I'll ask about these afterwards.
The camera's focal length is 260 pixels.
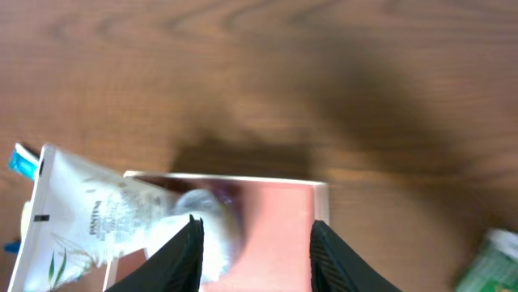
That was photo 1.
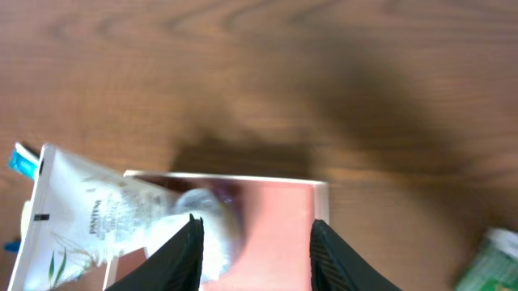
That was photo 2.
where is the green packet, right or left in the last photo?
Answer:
right
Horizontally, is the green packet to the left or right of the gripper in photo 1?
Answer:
right
